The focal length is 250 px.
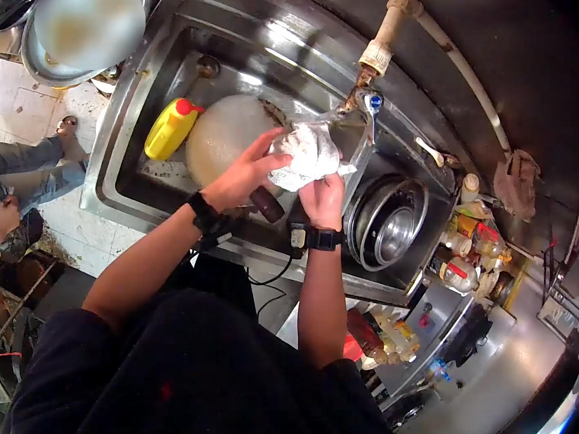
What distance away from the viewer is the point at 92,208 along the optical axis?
431 millimetres

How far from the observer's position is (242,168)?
0.341m

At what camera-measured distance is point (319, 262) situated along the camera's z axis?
429 millimetres

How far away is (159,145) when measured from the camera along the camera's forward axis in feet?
1.385

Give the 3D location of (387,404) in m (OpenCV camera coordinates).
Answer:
(0.909, 1.525, 1.557)

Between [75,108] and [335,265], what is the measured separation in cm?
131.9

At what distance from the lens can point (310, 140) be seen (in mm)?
354

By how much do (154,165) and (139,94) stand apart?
0.265 meters

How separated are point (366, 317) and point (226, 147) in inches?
28.10

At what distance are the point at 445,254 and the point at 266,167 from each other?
0.772m

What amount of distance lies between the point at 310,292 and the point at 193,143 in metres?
0.393

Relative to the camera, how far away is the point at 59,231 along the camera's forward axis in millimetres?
966

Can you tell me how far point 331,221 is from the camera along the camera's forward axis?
42.4 centimetres

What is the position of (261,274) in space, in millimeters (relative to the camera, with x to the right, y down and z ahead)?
(-77, 168, 719)

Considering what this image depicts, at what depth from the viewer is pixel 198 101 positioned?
614 millimetres

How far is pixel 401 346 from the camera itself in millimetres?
710

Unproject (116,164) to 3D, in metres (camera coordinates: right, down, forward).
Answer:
(-0.361, -0.114, 0.434)
